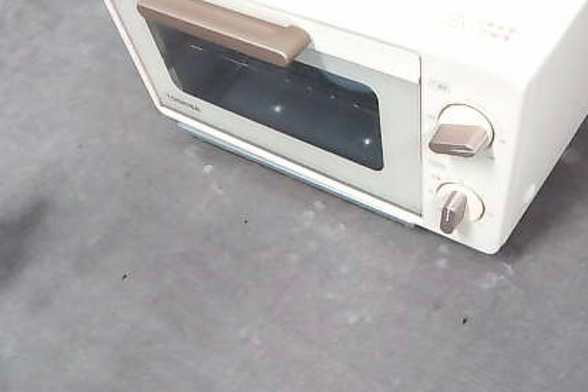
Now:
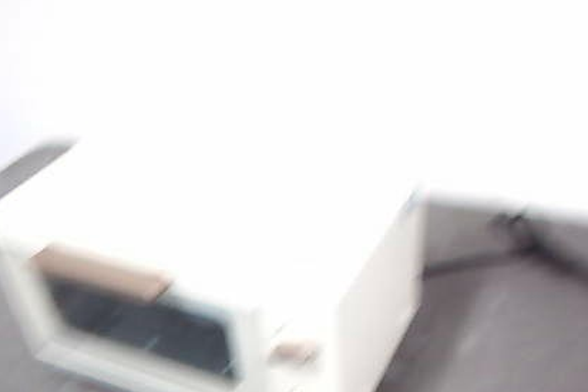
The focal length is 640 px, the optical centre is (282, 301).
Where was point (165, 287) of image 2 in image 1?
[305, 43]
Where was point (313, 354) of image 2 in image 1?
[488, 139]
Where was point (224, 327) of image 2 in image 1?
[377, 94]
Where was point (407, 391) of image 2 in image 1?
[586, 179]
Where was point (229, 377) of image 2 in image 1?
[373, 156]
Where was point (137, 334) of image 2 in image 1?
[266, 97]
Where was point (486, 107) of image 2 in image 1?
out of view
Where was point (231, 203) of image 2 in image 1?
out of view
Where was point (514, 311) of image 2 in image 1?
out of view
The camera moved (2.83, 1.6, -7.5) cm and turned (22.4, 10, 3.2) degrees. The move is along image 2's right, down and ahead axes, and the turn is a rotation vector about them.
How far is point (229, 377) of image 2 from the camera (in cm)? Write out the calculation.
Same point in image 1: (373, 156)
Lens distortion: small
With the camera's turn undone = (373, 156) rotated by (-22.4, -10, -3.2) degrees = (258, 409)
Shift in y = 409 - 377 = 32 px
Pixels from centre = 409 - 301 = 108 px
Depth = (focal length · move down - pixels from centre · move ahead) / shift = (640 · 1.6 - 108 · (-7.5)) / 32 = (1024 - (-810)) / 32 = 1834 / 32 = 57.3 cm
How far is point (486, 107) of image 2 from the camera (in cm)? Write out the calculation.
Same point in image 1: out of view, so can't triangulate
Depth ≈ 80.9 cm
